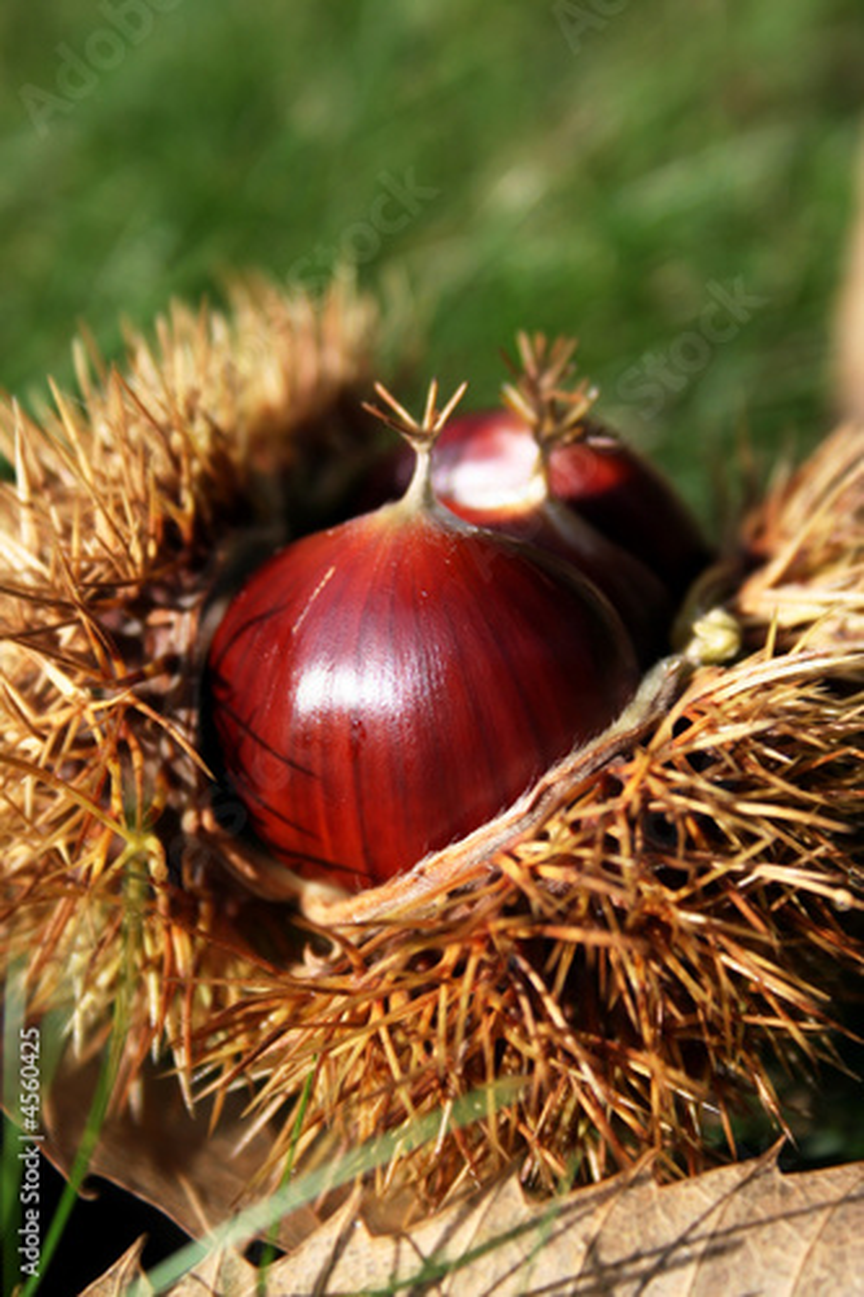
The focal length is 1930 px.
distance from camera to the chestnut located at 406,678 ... 12.9 centimeters
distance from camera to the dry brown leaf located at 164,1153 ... 14.2 centimeters
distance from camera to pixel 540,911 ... 12.7 centimeters
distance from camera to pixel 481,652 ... 13.0 centimeters
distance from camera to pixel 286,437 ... 16.4 centimeters
